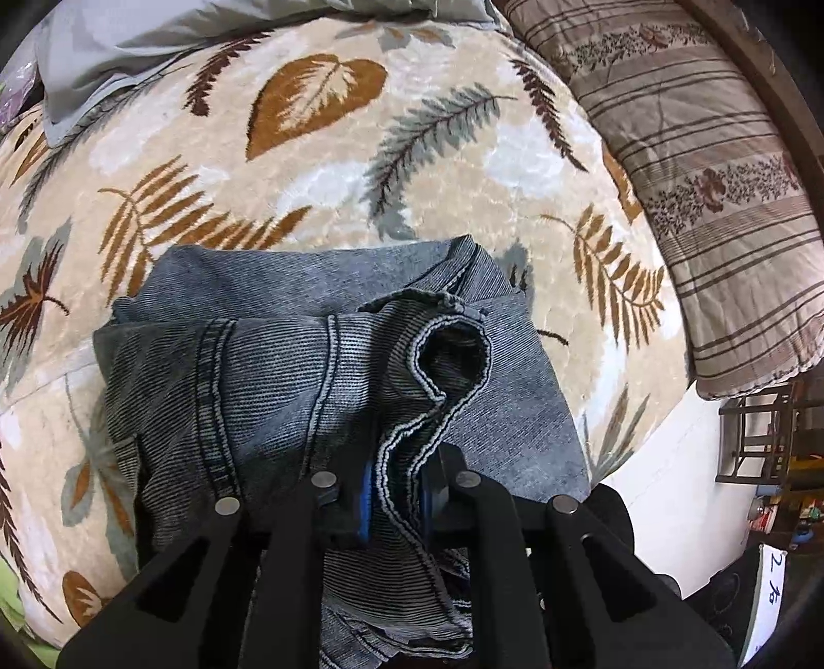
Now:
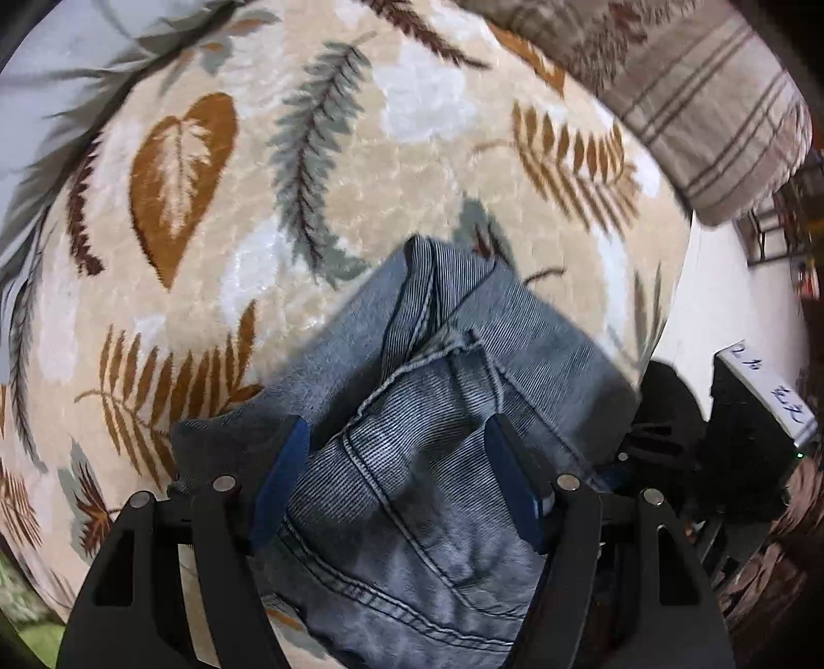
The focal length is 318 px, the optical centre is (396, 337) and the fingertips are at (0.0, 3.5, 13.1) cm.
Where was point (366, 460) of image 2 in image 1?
[342, 339]
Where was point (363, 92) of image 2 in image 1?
[483, 130]
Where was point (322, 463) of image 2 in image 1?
[296, 319]
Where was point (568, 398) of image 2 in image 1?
[529, 440]
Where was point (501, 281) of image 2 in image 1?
[518, 305]
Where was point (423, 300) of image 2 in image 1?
[447, 281]
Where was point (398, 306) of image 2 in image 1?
[425, 275]
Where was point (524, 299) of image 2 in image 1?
[528, 331]
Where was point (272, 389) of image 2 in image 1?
[291, 257]
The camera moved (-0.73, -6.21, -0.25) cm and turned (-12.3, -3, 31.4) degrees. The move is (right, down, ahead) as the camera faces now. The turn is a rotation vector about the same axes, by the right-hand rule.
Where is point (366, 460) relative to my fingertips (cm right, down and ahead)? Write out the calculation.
In image 1: (342, 339)
Lens distortion: small
With the camera's turn undone = (342, 339) rotated by (12.3, 3, -31.4) degrees = (348, 297)
Shift in y = 297 − 460 = -163 px
Pixels from centre = 297 − 337 = -40 px
Depth = (focal length × move down − pixels from centre × move ahead) ÷ shift = (318 × (-6.21) − (-40) × (-0.25)) ÷ (-163) = (-1974.78 − 10) ÷ (-163) = -1984.78 ÷ (-163) = 12.2 cm
Right of the camera ≈ -1.2 cm
Down from the camera ≈ 5.0 cm
From the fingertips = (right, down, depth) − fingertips = (-1.2, 5.0, 12.2) − (0.0, 3.5, 13.1) = (-1.2, 1.5, -0.9) cm
If I closed now, would that point be between the fingertips? maybe
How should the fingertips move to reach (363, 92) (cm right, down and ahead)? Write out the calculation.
In image 1: (483, 130)
Lens distortion: large, but it has little effect on this depth
With the camera's turn undone = (483, 130) rotated by (12.3, 3, -31.4) degrees = (352, -9)
Shift in y = -9 − 92 = -101 px
Pixels from centre = -9 − 337 = -346 px
Depth = (focal length × move down − pixels from centre × move ahead) ÷ shift = (318 × (-6.21) − (-346) × (-0.25)) ÷ (-101) = (-1974.78 − 86.5) ÷ (-101) = -2061.28 ÷ (-101) = 20.4 cm
Right of the camera ≈ -2.7 cm
Down from the camera ≈ -20.2 cm
From the fingertips = (right, down, depth) − fingertips = (-2.7, -20.2, 20.4) − (0.0, 3.5, 13.1) = (-2.7, -23.7, 7.3) cm
If I closed now, would that point be between the fingertips? no
